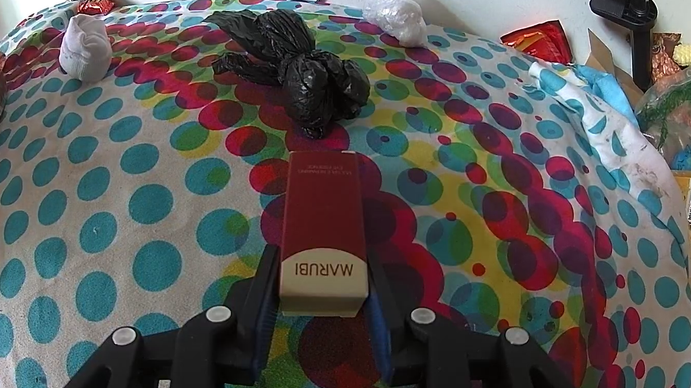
[request] The dark-red carton — how wide is it in reality? No need to be exact.
[reply] 1 inch.
